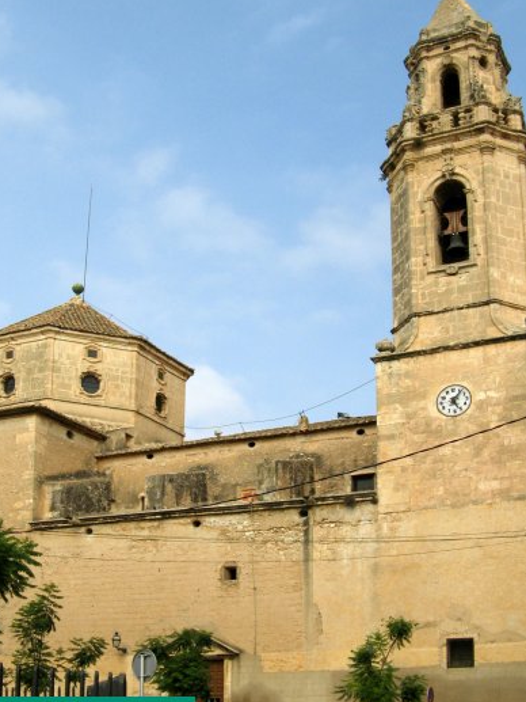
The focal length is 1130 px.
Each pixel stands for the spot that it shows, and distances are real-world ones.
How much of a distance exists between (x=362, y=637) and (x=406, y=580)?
1607 millimetres

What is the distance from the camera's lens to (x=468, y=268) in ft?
89.4

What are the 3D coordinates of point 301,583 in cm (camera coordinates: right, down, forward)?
(91, 545, 2666)

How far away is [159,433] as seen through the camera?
122 ft

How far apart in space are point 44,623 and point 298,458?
7.53m

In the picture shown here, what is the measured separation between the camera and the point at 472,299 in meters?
26.9

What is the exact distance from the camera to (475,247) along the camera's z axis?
27351 mm

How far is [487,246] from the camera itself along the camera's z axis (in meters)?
27.1

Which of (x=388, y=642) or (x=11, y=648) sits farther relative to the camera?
(x=11, y=648)

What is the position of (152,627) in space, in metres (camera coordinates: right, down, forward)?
(-2.75, 6.88, 28.16)

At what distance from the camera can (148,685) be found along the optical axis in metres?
27.3

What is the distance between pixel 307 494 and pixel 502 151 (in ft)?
32.1

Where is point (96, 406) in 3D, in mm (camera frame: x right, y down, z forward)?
(-5204, 1742, 35462)

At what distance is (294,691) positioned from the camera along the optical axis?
2591 cm

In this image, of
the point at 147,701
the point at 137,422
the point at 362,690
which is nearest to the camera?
the point at 147,701

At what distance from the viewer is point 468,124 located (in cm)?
2824

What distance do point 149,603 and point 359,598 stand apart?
5.71 meters

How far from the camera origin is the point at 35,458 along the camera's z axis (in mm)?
31235

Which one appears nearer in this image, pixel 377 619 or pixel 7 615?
pixel 377 619

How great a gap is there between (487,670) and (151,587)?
29.2 ft

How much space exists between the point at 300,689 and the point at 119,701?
15.5m

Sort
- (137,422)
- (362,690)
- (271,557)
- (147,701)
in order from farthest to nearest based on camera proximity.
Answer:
(137,422), (271,557), (362,690), (147,701)

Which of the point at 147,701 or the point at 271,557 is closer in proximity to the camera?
the point at 147,701
